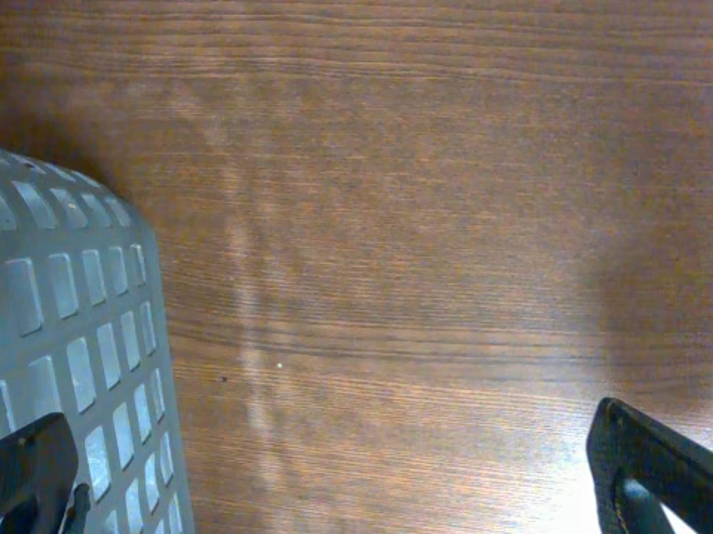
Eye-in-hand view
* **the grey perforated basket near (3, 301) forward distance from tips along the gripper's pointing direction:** 5.8 cm
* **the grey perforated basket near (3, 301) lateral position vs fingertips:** Left by 9.8 cm
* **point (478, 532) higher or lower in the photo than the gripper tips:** Lower
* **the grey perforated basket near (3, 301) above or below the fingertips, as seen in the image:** Above
